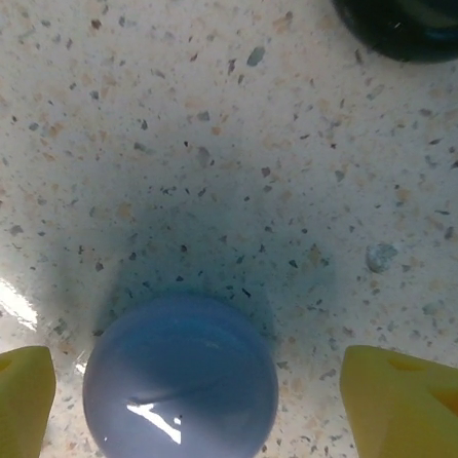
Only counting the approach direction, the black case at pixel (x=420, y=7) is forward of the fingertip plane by 0.029 metres.
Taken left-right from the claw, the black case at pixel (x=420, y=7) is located 0.048 metres right.
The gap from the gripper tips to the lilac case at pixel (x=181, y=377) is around 0.005 metres.
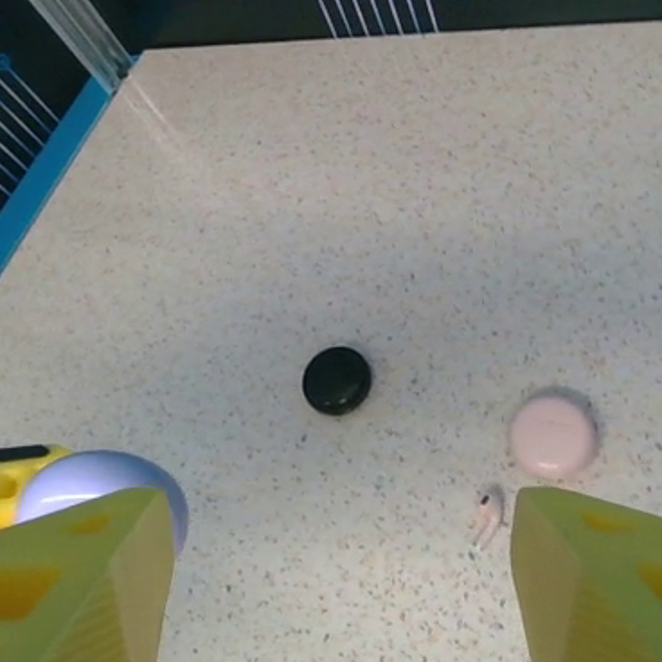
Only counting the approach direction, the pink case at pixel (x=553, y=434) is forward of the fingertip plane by 0.251 metres.
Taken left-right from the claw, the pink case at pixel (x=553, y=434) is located 0.126 metres right.
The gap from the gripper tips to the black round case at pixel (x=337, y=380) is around 0.389 metres.
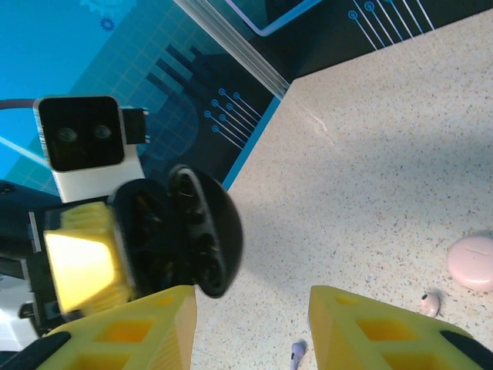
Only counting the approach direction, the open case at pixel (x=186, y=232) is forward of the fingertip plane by 0.022 metres.
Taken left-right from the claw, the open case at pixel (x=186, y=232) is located 0.024 metres left.
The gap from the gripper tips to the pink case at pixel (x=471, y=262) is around 0.254 metres.
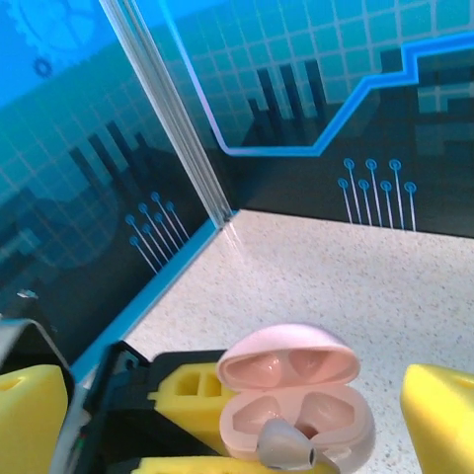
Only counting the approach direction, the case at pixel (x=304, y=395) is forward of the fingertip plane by 0.023 metres.
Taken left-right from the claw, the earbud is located 0.015 metres right.
